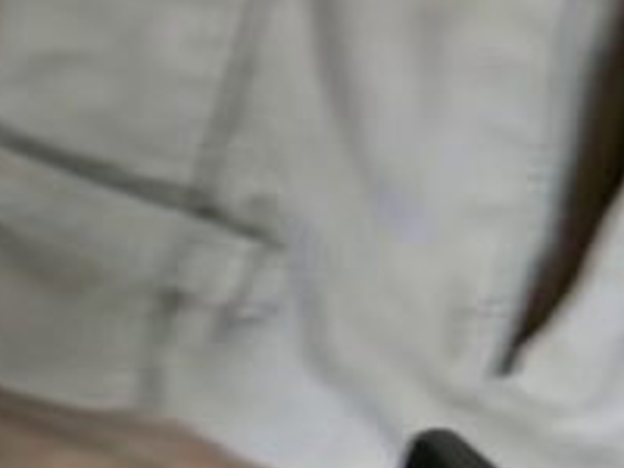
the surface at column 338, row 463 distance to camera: 7 inches
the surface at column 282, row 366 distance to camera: 7 inches
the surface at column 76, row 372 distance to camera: 7 inches
